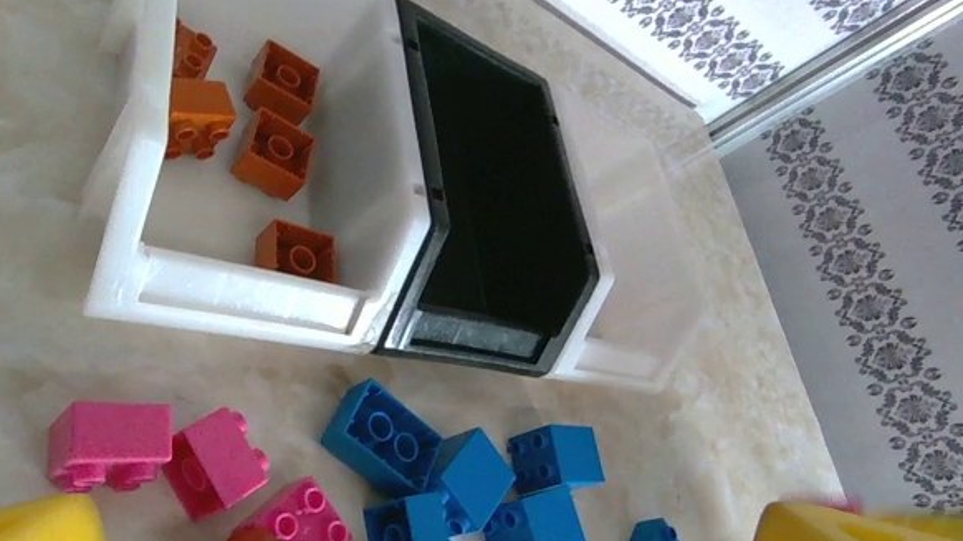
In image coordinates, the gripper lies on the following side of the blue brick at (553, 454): left.
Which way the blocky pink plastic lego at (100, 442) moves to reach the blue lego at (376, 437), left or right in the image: right.
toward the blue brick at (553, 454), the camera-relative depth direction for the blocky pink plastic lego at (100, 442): farther
